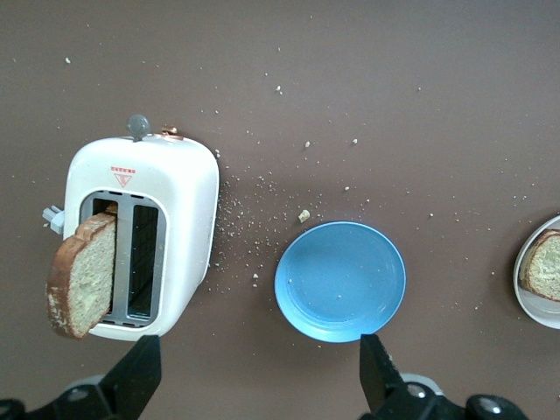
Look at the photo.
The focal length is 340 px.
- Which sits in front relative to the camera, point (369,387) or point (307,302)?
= point (369,387)
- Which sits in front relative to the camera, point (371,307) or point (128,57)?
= point (128,57)
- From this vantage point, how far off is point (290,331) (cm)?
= 55.3
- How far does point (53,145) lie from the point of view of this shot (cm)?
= 47.8
